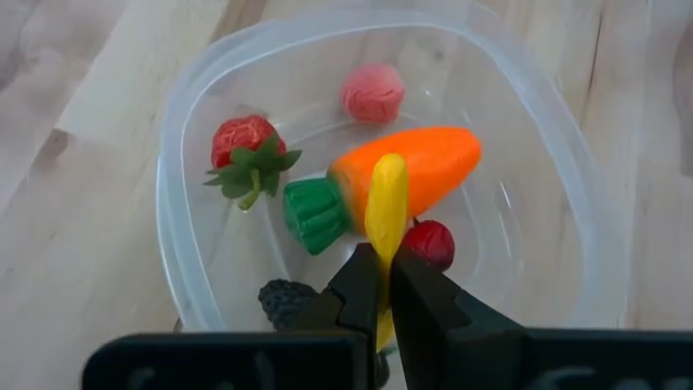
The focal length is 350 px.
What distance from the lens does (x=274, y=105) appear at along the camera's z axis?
190 millimetres

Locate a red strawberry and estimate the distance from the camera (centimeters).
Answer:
(240, 143), 14.4 centimeters

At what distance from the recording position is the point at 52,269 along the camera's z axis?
0.163m

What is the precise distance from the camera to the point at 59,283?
162 mm

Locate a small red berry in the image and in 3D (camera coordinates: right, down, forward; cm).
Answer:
(430,243), at (3.8, 2.1, 16.5)

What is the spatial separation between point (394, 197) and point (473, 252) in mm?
116

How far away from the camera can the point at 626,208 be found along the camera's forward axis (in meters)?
0.226

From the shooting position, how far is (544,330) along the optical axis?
0.036m

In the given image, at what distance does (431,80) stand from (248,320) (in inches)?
6.78

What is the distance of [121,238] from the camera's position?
17.2 centimetres

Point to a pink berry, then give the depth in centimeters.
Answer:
[373, 91], 17.3 centimeters

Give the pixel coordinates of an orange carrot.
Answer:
(416, 172)

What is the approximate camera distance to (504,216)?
0.208 metres

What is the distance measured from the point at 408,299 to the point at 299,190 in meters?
0.085

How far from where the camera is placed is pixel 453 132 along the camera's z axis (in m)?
0.166

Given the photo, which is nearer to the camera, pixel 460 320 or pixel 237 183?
pixel 460 320

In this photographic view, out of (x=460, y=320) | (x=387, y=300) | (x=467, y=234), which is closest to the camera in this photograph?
(x=460, y=320)

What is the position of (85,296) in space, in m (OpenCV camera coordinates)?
(-0.124, 0.046, 0.162)

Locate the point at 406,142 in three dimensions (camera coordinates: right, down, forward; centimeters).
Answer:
(2.6, -2.5, 15.9)

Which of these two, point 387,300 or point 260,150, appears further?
point 260,150

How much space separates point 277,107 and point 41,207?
4.89 inches

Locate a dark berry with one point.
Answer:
(284, 300)
